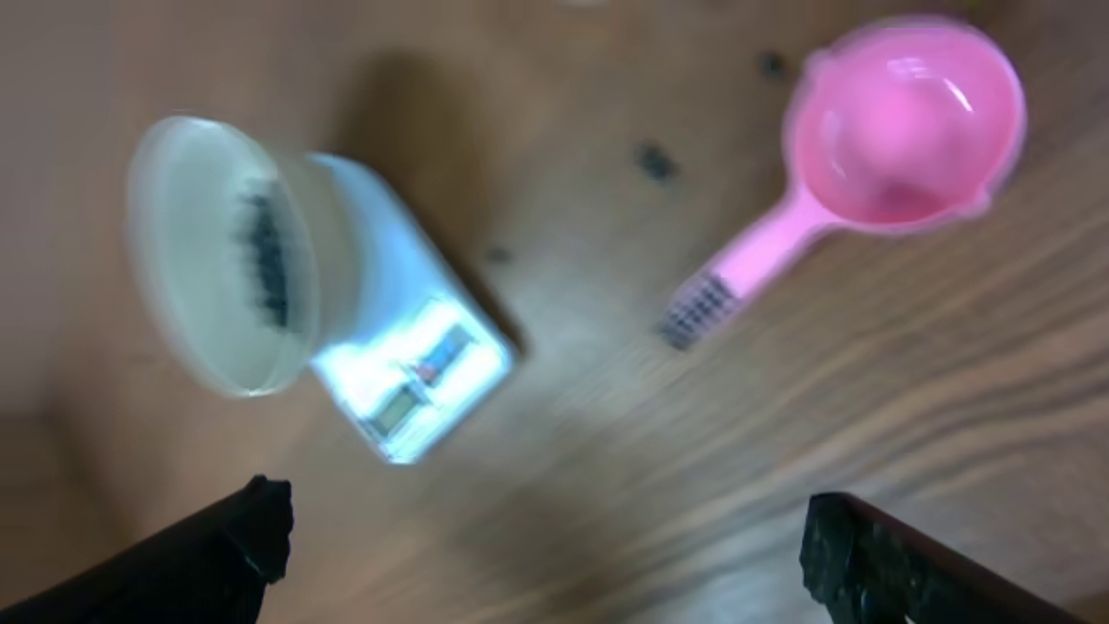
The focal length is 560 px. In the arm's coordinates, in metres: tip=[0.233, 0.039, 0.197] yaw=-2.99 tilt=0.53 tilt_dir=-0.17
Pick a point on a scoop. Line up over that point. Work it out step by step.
Scoop: pixel (898, 127)
Going straight down, the gripper lands at: (757, 292)
Error right in the image: about 0.045 m
Error up in the image: about 0.071 m
Image right, in the arm's axes = (cos(yaw), sin(yaw)) = (cos(-2.99), sin(-2.99)) = (-0.989, -0.151)
Image up, in the arm's axes = (-sin(yaw), cos(yaw)) = (0.151, -0.989)
Move = error right * image right + error up * image up = 0.045 * (-0.989, -0.151) + 0.071 * (0.151, -0.989) = (-0.034, -0.077) m
Goal = tip + move = (0.233, 0.039) + (-0.034, -0.077) = (0.199, -0.038) m
Distance to move = sqrt((-0.034)^2 + (-0.077)^2) = 0.084 m
Lined up before the move (within 0.02 m)? 0.084 >= 0.02, so no
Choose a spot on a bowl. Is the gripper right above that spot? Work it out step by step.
Bowl: pixel (220, 252)
Going straight down, the gripper lands at: (757, 292)
Error right in the image: about -0.363 m
Error up in the image: about -0.008 m (as if seen from straight overhead; perspective puts the point's pixel above the landing spot)
Image right, in the arm's axes = (cos(yaw), sin(yaw)) = (cos(-2.99), sin(-2.99)) = (-0.989, -0.151)
Image up, in the arm's axes = (-sin(yaw), cos(yaw)) = (0.151, -0.989)
Move = error right * image right + error up * image up = -0.363 * (-0.989, -0.151) + (-0.008) * (0.151, -0.989) = (0.358, 0.063) m
Goal = tip + move = (0.233, 0.039) + (0.358, 0.063) = (0.591, 0.102) m
Distance to move = sqrt(0.358^2 + 0.063^2) = 0.364 m
Lined up (within 0.02 m)? 0.364 >= 0.02, so no
